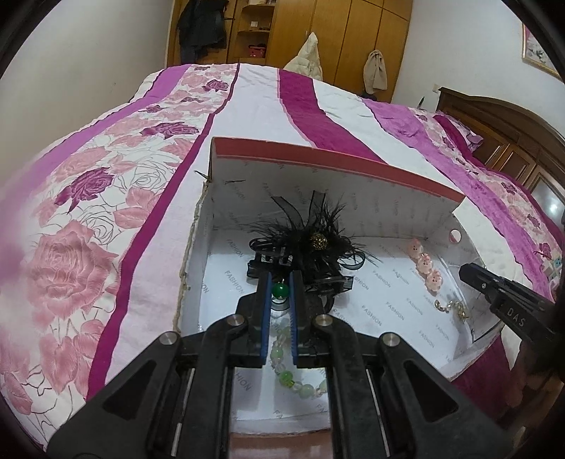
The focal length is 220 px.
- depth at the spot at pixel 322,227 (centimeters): 16.0
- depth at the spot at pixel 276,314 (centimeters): 14.0
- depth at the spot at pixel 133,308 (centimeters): 12.0
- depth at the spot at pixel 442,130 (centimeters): 103.3
